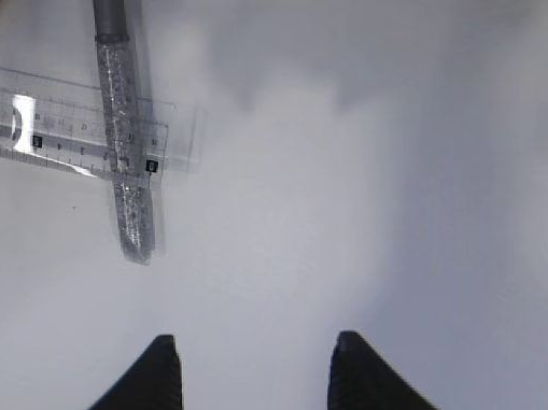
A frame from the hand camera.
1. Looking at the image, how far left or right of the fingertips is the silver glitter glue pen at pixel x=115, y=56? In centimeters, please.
5.3cm left.
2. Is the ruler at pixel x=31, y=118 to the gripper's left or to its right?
Left.
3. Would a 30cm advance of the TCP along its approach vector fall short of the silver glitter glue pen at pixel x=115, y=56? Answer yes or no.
No.
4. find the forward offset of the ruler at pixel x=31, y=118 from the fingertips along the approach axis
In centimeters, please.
13.5cm.
